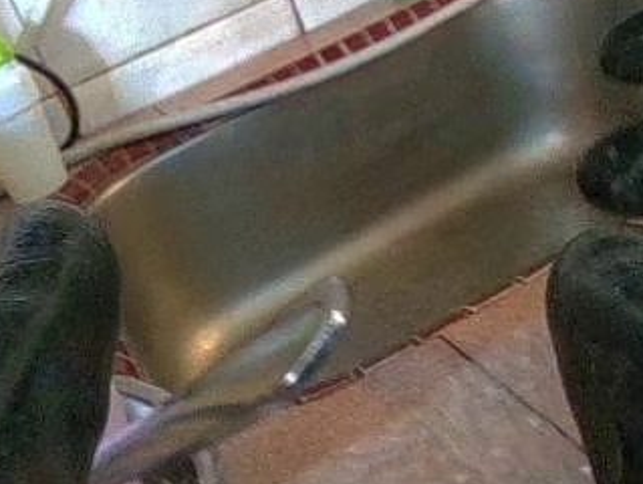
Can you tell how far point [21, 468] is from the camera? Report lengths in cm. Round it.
7
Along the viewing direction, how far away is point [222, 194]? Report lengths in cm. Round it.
55
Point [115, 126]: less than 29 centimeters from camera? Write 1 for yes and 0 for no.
0
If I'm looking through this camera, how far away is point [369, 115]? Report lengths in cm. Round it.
58
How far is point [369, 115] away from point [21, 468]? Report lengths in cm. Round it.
53
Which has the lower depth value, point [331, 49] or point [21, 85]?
point [21, 85]
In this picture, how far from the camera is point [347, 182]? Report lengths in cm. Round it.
59
